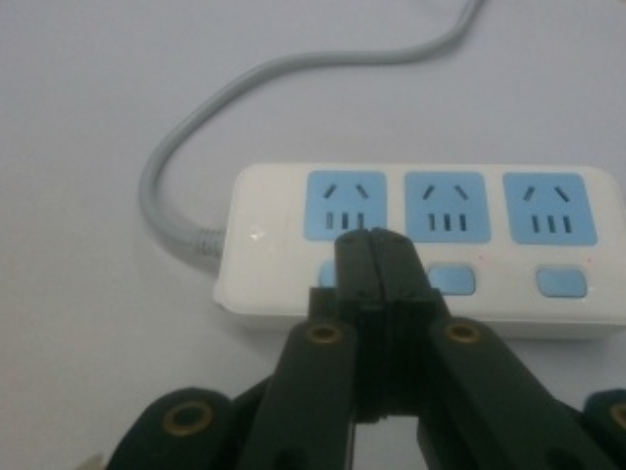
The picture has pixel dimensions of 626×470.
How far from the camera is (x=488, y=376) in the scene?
61 millimetres

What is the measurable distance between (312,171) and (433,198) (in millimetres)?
54

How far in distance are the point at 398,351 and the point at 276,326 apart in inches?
3.98

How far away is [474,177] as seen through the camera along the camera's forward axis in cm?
18.1

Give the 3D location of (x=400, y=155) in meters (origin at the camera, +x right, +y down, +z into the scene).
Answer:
(0.047, -0.042, 0.226)

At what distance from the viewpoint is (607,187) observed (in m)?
0.174

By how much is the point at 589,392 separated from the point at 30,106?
1.084 feet

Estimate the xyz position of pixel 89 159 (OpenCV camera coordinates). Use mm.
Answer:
(-124, -42, 241)

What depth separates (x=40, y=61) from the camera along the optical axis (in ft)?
0.914

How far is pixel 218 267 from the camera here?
20.6 centimetres

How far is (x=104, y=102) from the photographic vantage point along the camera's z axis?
0.849 ft

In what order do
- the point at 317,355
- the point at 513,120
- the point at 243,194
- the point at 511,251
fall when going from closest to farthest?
the point at 317,355 → the point at 511,251 → the point at 243,194 → the point at 513,120

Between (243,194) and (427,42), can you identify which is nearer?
(243,194)

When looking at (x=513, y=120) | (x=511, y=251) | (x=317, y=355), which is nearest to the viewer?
(x=317, y=355)

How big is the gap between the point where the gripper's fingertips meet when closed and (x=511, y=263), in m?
0.082

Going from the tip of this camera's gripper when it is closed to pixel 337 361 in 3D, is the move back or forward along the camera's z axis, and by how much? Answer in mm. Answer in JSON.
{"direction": "back", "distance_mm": 45}

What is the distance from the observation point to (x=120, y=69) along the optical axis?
26.9 cm

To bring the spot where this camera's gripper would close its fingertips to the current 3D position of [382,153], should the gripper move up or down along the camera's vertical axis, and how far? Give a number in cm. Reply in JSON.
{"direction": "up", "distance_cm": 5.0}

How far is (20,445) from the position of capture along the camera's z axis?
18.0 centimetres

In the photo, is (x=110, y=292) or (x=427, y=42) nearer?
(x=110, y=292)

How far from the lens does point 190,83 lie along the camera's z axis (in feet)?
0.852

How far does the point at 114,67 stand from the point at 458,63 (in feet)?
0.697

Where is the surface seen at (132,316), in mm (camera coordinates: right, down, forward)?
(-83, 37, 199)

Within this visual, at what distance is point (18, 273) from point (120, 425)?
0.095 m

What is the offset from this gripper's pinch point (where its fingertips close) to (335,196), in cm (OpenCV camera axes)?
(-0.4, -2.3, 7.1)

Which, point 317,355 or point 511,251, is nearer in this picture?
point 317,355

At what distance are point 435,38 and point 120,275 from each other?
0.744 ft
